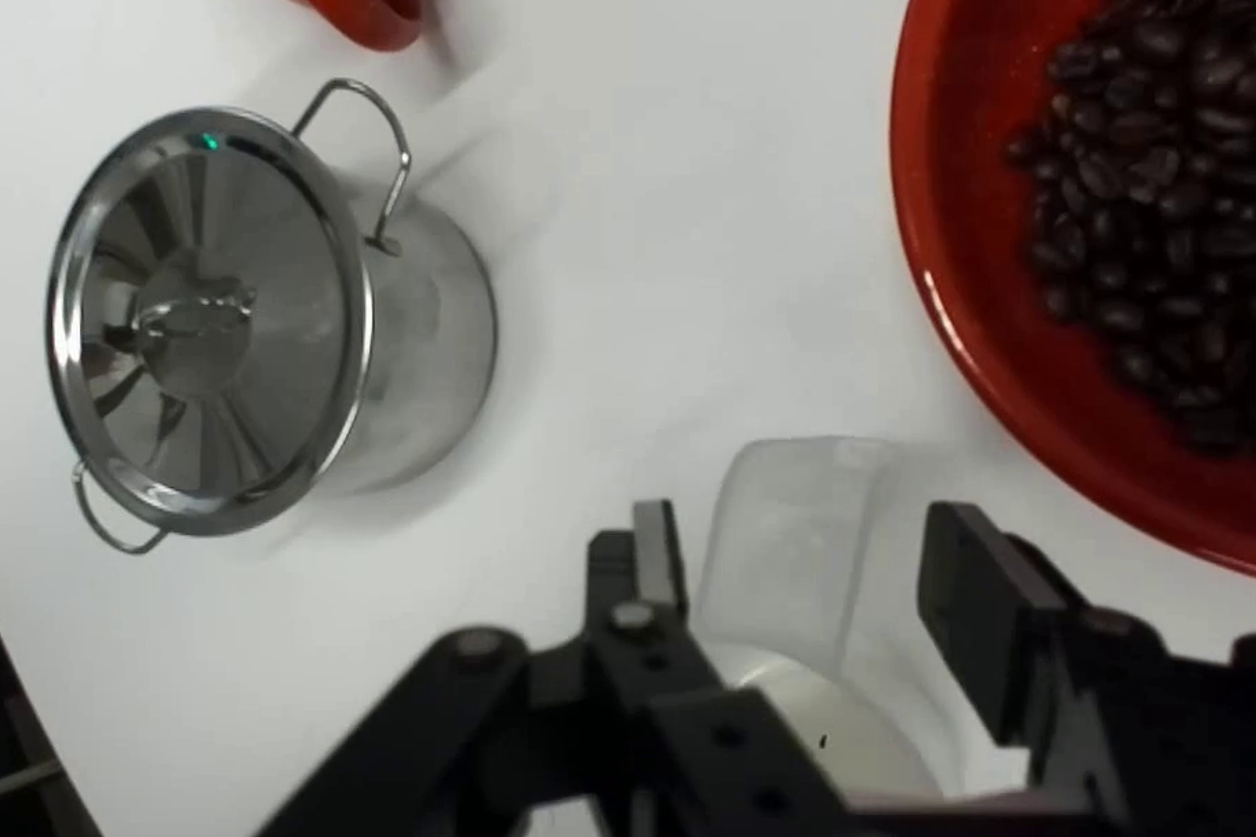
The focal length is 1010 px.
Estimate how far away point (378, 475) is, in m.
0.262
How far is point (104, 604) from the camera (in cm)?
34.3
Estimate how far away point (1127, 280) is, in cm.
20.4
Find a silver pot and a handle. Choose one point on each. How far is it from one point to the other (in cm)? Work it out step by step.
Silver pot: pixel (272, 338), depth ≈ 23.0 cm
Handle: pixel (339, 83), depth ≈ 29.8 cm
Difference across the image ≈ 8.3 cm
Depth difference = 29.8 - 23.0 = 6.8 cm
Total distance = √(difference across the image² + depth difference²) = √(8.3² + 6.8²) = 10.7 cm
